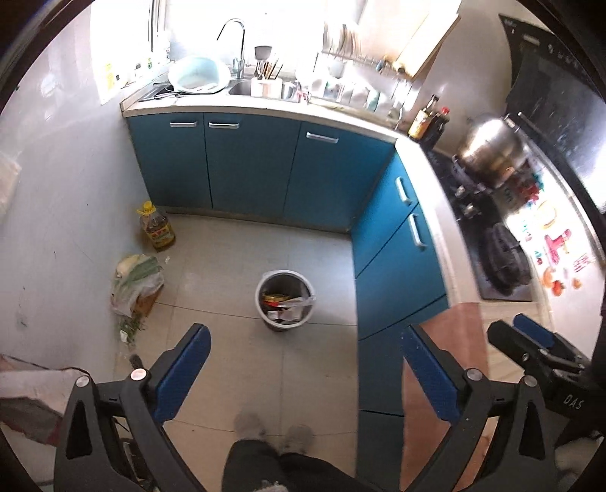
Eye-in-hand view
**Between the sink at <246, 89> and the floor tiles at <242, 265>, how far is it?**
About 94.2 cm.

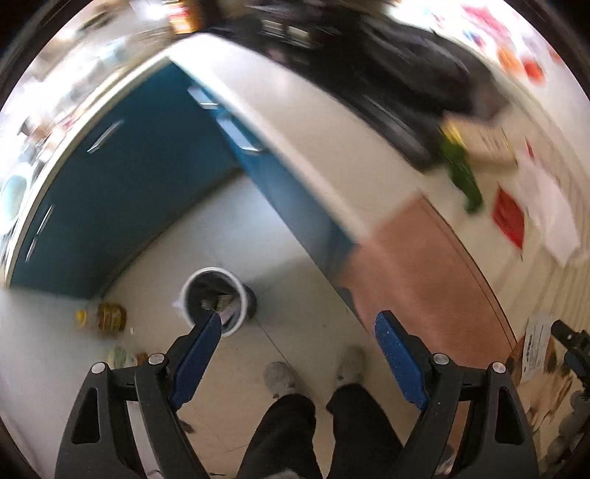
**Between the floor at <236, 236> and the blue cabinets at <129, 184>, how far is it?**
About 54.3 cm.

